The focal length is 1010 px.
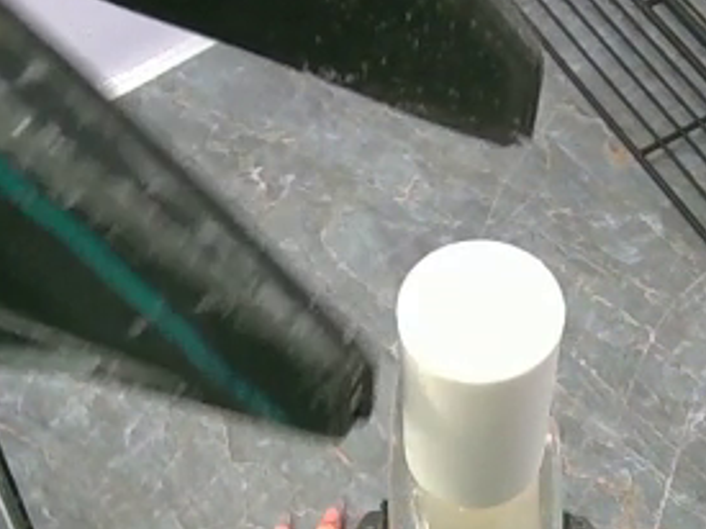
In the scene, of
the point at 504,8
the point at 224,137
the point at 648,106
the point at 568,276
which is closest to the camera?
the point at 504,8

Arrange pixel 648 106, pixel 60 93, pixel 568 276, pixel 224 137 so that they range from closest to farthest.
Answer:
pixel 60 93 → pixel 568 276 → pixel 648 106 → pixel 224 137

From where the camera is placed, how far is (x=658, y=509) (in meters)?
0.534

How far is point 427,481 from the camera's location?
0.367 ft

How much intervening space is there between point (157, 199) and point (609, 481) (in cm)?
50.7

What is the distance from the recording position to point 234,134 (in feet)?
2.454

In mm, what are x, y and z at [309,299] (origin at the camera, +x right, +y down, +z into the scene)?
(-4, 3, 91)

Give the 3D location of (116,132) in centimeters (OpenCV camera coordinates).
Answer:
(-1.8, -1.0, 8.5)

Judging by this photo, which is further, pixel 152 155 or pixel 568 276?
pixel 568 276

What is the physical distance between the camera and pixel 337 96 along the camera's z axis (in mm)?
745

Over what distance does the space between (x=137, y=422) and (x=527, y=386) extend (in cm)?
57.8

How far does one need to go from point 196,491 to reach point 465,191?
0.852 feet

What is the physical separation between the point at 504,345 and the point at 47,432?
60.9cm

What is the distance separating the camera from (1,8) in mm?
83

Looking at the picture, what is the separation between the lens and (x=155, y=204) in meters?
0.085

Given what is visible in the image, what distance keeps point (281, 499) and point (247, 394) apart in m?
0.515

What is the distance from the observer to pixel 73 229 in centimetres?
8.6

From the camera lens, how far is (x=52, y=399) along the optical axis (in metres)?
0.667

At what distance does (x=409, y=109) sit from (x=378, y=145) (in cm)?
58.1

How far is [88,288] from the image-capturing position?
9.2 centimetres

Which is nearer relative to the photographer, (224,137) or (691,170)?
(691,170)

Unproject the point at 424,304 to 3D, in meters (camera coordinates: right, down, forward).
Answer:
(0.007, 0.004, 0.094)
